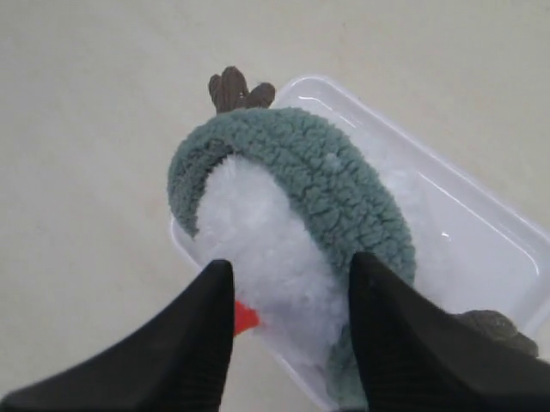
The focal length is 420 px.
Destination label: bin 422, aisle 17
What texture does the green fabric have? It has a nubby, fleece-like texture.
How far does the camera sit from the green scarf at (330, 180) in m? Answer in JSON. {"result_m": 0.149}
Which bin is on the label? The label says bin 422.
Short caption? Fluffy plush toy in a white tray
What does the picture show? A fluffy white plush toy with a green fleecy piece and brown hand-like ends lies in a white tray on a pale surface, with dark gripper fingers in front.
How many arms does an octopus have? An octopus has eight arms.
